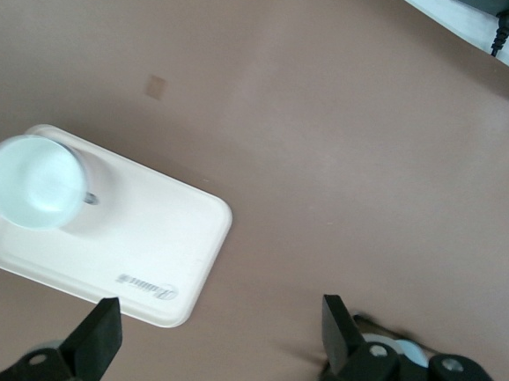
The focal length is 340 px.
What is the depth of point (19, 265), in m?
0.493
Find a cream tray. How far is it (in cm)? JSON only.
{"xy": [173, 250], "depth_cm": 50.8}
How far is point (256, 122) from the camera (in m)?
0.492
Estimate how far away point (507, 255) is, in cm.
55.6
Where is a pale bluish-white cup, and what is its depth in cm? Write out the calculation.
Location: (33, 181)
Edges: (7, 220), (59, 144)
Size in pixels = √((59 - 7)² + (220 - 144)²) = 92 px
Real size ≈ 11.7 cm
Distance = focal length · real size / size in pixels = 340 · 11.7 / 92 = 43.2 cm
